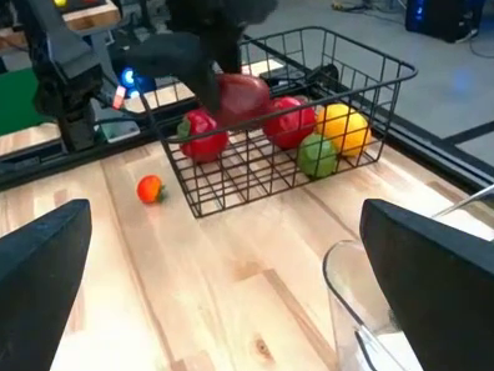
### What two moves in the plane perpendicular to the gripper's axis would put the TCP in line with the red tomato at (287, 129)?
0.098 m to the right, then 0.094 m down

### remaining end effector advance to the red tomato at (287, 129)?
Roughly 0.379 m

